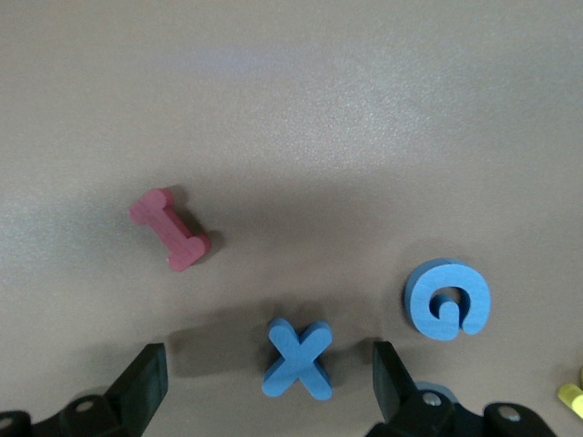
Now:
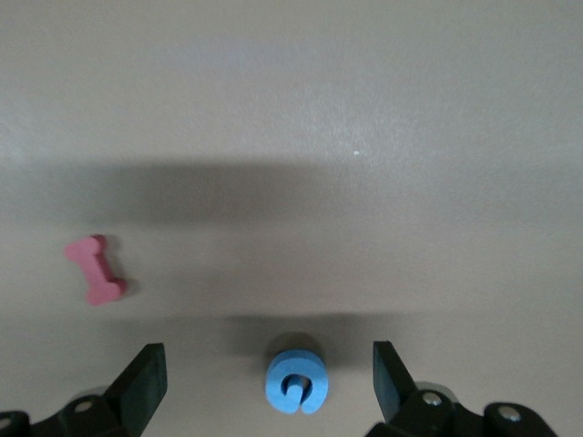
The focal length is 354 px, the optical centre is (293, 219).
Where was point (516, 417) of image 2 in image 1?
on the gripper
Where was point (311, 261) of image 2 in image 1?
[420, 145]
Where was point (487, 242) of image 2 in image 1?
out of view
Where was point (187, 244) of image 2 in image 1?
[265, 168]
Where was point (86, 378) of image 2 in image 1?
[192, 364]
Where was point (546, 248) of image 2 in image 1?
out of view
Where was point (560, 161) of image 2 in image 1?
out of view
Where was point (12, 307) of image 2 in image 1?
[92, 300]
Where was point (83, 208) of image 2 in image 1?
[136, 160]
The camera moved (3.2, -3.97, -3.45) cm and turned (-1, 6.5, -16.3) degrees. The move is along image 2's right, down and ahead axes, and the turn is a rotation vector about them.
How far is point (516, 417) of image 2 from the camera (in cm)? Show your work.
In image 1: it moves with the camera, so can't triangulate
Depth: about 9.3 cm
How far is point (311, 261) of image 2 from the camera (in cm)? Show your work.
In image 1: (420, 145)
Lens distortion: small
Corrected for the turn = (420, 145) rotated by (1, -6.5, 16.3) degrees = (393, 173)
Disparity in y = 173 - 261 = -88 px
Pixels from centre = 173 - 219 = -46 px
Depth = (focal length * move down - pixels from centre * move ahead) / disparity = (354 * (-3.97) - (-46) * (-3.45)) / (-88) = (-1405.38 - 158.7) / (-88) = -1564.08 / (-88) = 17.8 cm
